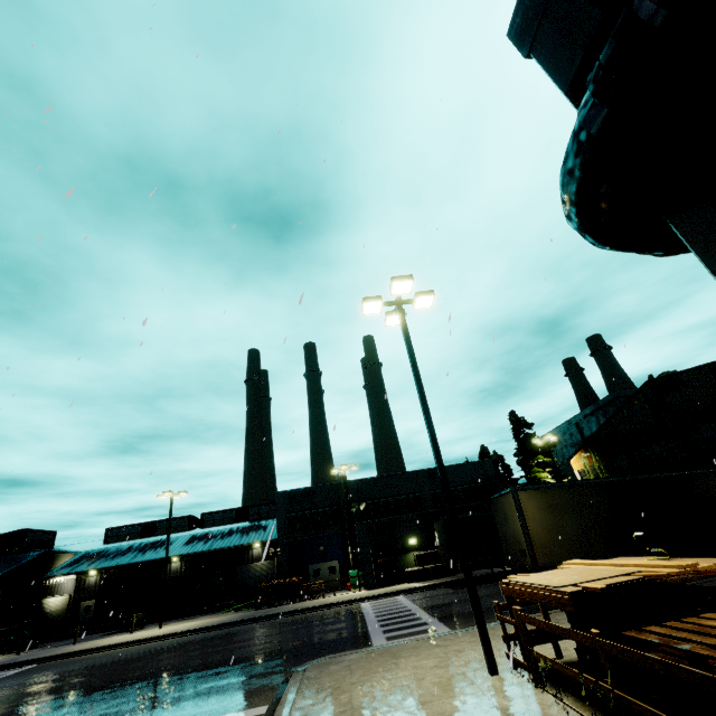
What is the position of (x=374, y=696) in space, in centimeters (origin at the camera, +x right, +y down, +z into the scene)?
(34, 703, 743)

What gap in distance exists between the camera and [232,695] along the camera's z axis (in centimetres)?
1000

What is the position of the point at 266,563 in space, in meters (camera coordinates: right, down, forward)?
(-10.93, 24.60, 42.91)

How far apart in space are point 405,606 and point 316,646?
7313 millimetres

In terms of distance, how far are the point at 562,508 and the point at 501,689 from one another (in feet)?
28.3

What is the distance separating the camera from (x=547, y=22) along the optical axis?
5906mm

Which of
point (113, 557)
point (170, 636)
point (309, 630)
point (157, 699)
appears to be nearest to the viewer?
point (157, 699)

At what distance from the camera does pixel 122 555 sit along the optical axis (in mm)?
39594

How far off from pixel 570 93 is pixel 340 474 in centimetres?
3868

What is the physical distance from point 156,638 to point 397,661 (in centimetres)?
2237

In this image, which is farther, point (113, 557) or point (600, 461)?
point (113, 557)

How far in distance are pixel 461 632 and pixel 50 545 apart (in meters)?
51.9

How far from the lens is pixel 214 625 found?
934 inches

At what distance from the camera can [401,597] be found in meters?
23.4

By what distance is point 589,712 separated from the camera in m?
5.43

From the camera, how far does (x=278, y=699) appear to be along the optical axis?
347 inches

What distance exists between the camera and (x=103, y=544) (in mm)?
45812

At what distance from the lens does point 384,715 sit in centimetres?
650

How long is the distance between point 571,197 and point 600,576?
602 cm

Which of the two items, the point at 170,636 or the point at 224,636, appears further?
the point at 170,636

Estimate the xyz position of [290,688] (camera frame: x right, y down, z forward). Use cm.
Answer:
(-165, 806, 873)

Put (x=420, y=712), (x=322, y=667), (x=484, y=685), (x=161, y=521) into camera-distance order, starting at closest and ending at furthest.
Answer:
(x=420, y=712), (x=484, y=685), (x=322, y=667), (x=161, y=521)

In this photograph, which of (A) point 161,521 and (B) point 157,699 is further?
(A) point 161,521
